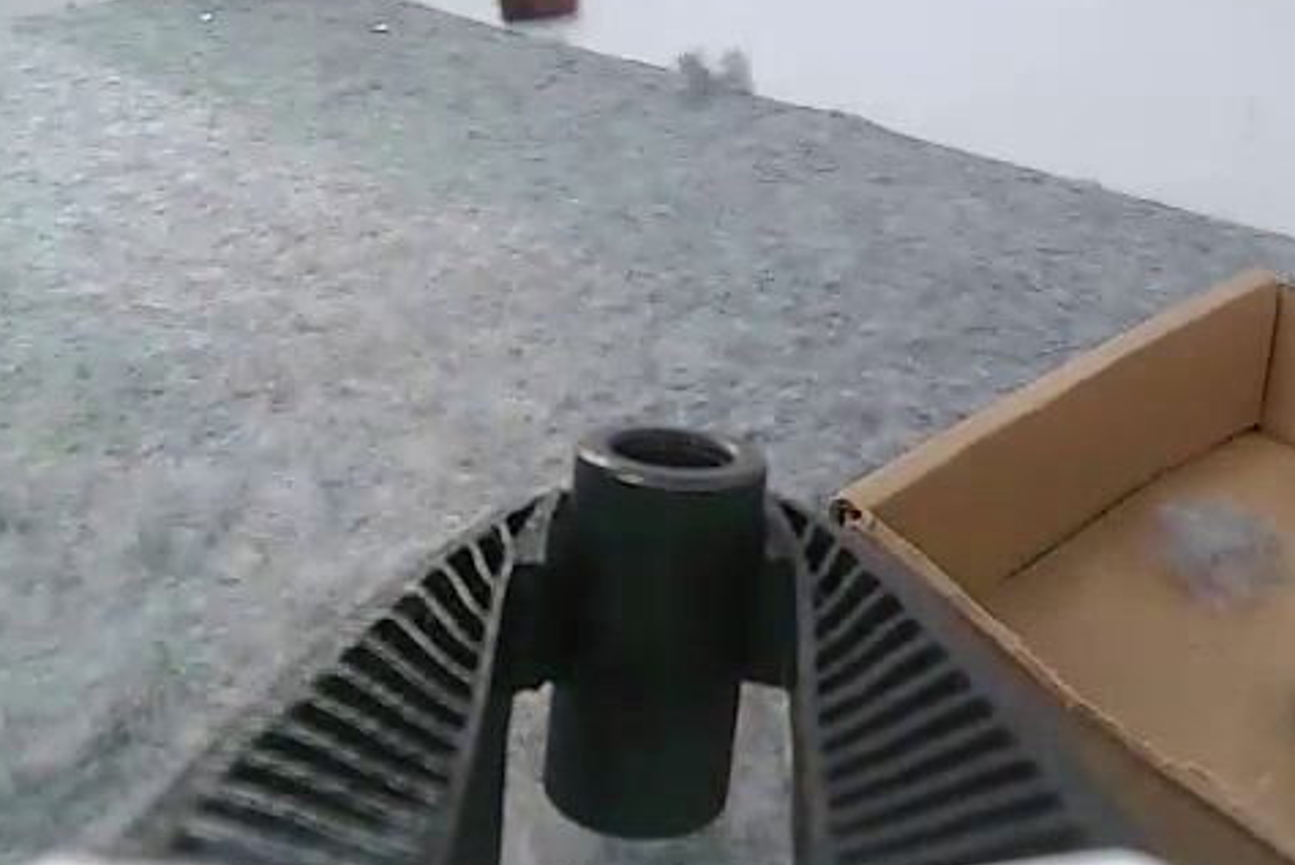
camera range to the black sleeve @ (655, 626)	11.5 cm
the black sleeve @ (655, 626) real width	2.0 cm
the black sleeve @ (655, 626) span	3.9 cm
